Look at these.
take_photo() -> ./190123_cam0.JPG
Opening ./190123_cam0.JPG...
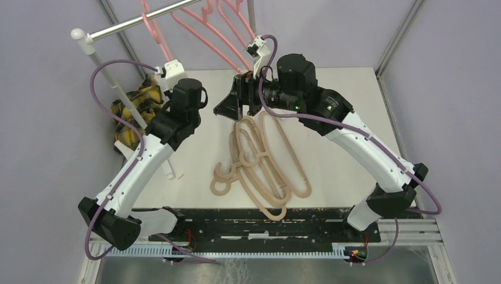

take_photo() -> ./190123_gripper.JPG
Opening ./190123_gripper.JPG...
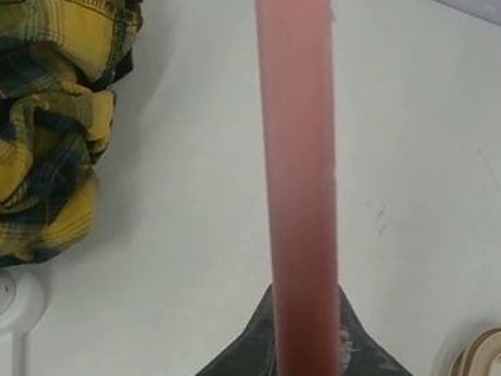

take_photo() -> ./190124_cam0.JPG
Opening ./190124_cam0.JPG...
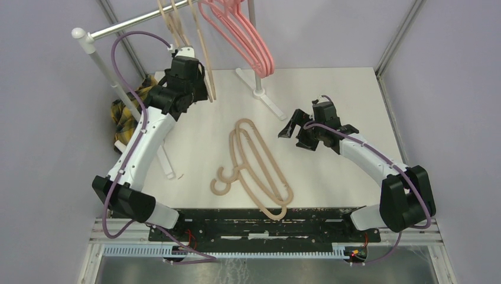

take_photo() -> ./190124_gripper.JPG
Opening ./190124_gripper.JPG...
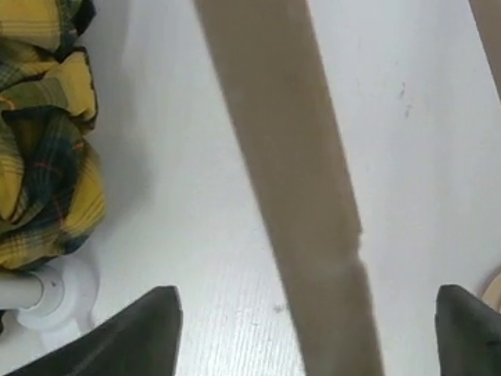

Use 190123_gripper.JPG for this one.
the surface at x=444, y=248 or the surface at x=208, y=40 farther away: surface at x=208, y=40
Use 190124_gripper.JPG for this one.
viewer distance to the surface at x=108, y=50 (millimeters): 495
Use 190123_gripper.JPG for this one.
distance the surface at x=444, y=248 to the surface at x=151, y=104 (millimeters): 278
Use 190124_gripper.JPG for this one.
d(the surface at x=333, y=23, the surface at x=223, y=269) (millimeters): 207
